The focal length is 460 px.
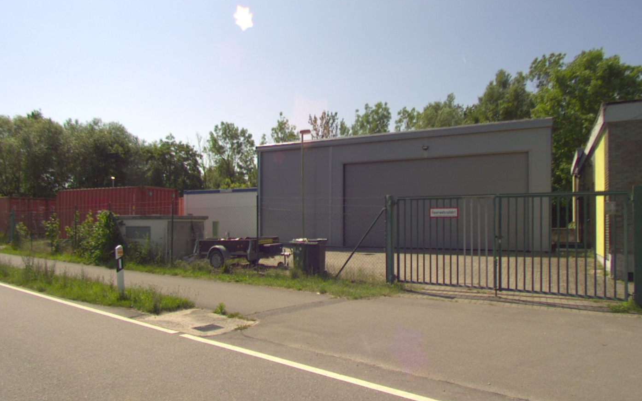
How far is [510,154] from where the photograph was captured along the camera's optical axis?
16.7 metres

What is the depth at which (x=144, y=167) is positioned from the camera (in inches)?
2724

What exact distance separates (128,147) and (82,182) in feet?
24.0

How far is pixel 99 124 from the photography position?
204ft

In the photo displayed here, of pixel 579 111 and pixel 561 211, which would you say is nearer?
pixel 561 211

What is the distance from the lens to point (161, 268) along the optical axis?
13770mm

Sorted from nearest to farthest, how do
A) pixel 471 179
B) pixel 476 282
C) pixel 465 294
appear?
pixel 465 294 → pixel 476 282 → pixel 471 179

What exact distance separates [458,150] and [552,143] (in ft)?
10.0

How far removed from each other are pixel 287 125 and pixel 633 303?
56.1 metres

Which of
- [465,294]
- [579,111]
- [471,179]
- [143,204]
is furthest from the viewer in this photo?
[579,111]

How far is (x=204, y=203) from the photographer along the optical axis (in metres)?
25.2

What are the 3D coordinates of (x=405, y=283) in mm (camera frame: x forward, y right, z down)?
(9705, 1782, 1695)

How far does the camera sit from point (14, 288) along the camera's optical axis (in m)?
10.4

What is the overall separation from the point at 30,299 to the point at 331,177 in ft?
41.6

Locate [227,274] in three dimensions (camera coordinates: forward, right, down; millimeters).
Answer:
(12223, -2515, 1940)

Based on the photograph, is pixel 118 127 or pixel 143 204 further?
pixel 118 127

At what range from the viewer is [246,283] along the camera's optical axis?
1075 cm

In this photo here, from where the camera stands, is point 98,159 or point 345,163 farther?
point 98,159

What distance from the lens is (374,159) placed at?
18693 millimetres

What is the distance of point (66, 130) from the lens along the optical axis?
6378 cm

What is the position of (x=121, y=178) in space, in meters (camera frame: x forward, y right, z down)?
(59.09, -26.05, -2.74)

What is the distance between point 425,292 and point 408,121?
49.5 meters

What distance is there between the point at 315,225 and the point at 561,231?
12335 millimetres
